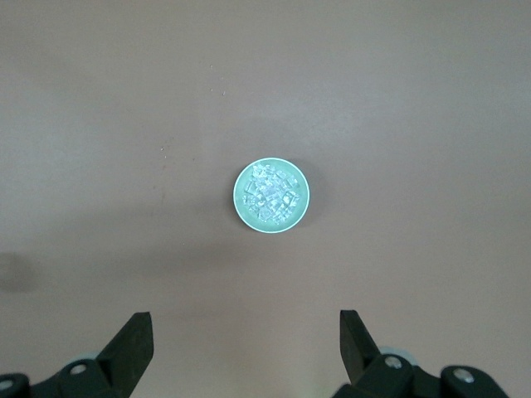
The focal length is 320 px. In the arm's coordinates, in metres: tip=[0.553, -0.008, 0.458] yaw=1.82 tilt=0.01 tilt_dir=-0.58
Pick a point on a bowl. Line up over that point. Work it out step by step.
Bowl: at (271, 190)
Where the gripper would land: (260, 204)
Gap right in the picture ~ 0.021 m
Gap up in the picture ~ 0.026 m
Picture right, in the arm's axes = (cos(yaw), sin(yaw)) = (cos(1.82), sin(1.82)) = (-0.247, 0.969)
Picture up, in the arm's axes = (-sin(yaw), cos(yaw)) = (-0.969, -0.247)
Move = gap right * picture right + gap up * picture up = 0.021 * (-0.247, 0.969) + 0.026 * (-0.969, -0.247) = (-0.030, 0.014) m
Goal = tip + move = (0.553, -0.008) + (-0.030, 0.014) = (0.523, 0.006) m
Distance to move = sqrt((-0.030)**2 + 0.014**2) = 0.033 m
Already lined up (within 0.02 m)? 0.033 >= 0.02, so no
